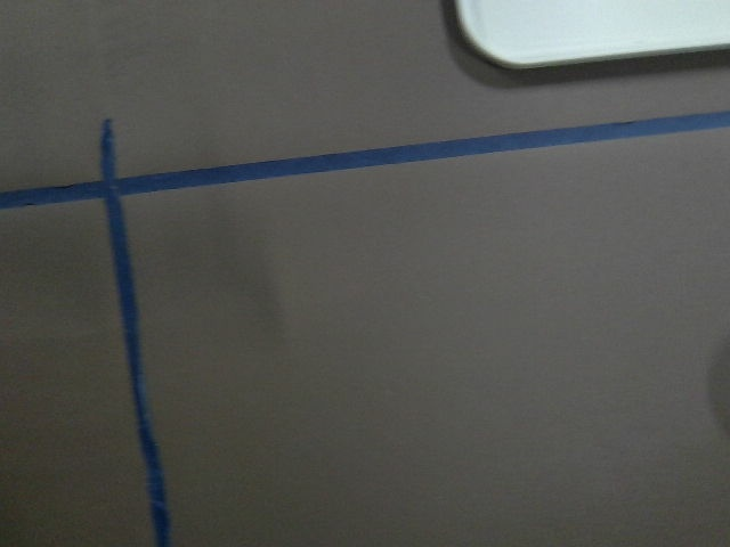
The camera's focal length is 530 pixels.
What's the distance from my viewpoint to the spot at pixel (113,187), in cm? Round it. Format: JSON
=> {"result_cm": 30}
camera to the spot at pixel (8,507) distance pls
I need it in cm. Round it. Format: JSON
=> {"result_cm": 29}
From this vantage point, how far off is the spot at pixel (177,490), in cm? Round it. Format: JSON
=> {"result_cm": 30}
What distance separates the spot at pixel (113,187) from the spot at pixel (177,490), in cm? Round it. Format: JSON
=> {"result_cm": 18}
